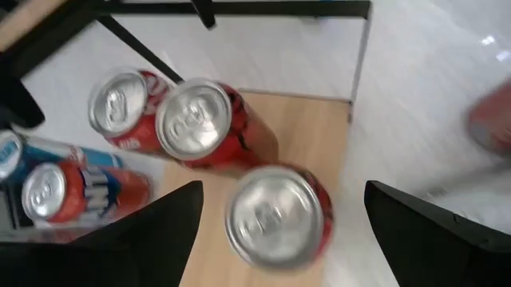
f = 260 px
With a horizontal ruler's zero at the left edge of the photo, which has the larger reading, the blue-topped can at (25, 151) or the placed can at (279, 214)?
1) the blue-topped can
2) the placed can
2
Leaving out the nearer of the red Coke can at (490, 112) and the placed can at (279, 214) to the camera, is the placed can at (279, 214) the one left?
1) no
2) yes
1
Would a depth camera at this viewpoint give the blue-topped can at (25, 151) a greater depth reading than the placed can at (279, 214)?
1) no
2) yes
2
Should a gripper that must stay clear of the placed can at (279, 214) avoid moving left from the red Coca-Cola can at (130, 92), as seen by the camera?
1) yes
2) no
2
If the photo were rotated 90 degrees clockwise, which would be further left: the blue-topped can at (25, 151) or the placed can at (279, 214)?
1) the blue-topped can
2) the placed can
2
Which side edge of the image does the red Coca-Cola can at (130, 92) manage to be nearer to than the blue-topped can at (25, 151), right or left?
1) left
2) right
2
